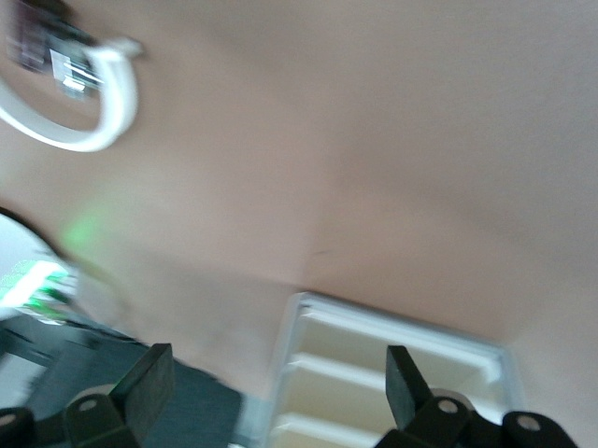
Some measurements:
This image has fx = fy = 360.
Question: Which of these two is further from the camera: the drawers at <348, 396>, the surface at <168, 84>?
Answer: The drawers at <348, 396>, it's more distant.

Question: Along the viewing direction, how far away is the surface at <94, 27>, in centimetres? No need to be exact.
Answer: Looks like 29 cm.

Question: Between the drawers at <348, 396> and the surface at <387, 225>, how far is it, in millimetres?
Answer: Roughly 199 mm.

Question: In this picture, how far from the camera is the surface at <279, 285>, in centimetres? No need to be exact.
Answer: Depth: 49 cm.

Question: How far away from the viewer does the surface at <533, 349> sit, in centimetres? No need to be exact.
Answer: 46 cm, roughly.

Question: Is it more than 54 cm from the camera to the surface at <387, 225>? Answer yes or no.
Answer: no

